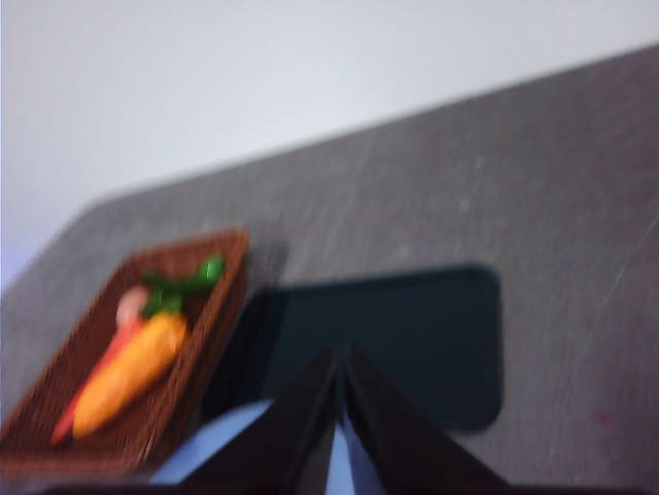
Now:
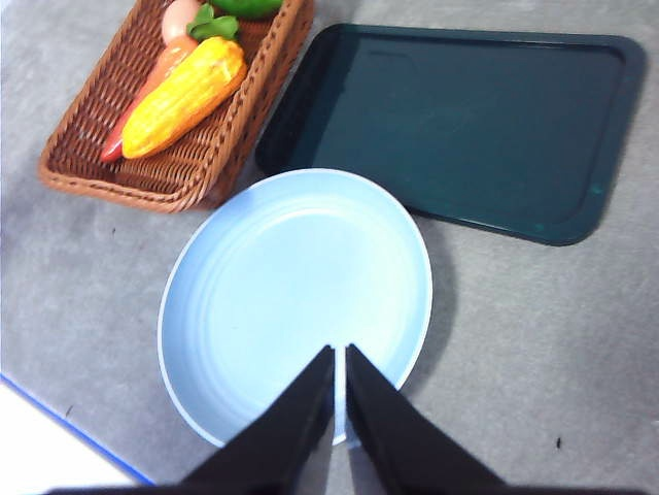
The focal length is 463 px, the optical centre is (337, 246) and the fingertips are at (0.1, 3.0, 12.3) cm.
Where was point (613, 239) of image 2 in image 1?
[515, 418]
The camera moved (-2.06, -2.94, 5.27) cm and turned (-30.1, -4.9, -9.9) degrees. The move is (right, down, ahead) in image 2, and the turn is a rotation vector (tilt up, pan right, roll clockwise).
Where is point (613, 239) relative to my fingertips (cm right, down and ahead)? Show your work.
In image 1: (515, 418)
Lens distortion: small
Without the rotation = (515, 418) rotated by (30.1, 4.9, 9.9) degrees = (538, 200)
Parallax in x = 538 − 613 = -75 px
Pixels from centre = 538 − 337 = 201 px
Depth = (focal length × move right − pixels from centre × move ahead) ÷ parallax = (463 × (-2.06) − 201 × 5.27) ÷ (-75) = (-953.78 − 1059.27) ÷ (-75) = -2013.05 ÷ (-75) = 26.8 cm
Right of the camera ≈ 15.8 cm
Down from the camera ≈ -0.4 cm
Offset = (right, down, depth) − fingertips = (15.8, -0.4, 26.8) − (0.1, 3.0, 12.3) = (15.7, -3.4, 14.5) cm
If I closed now, would that point be between the fingertips? no
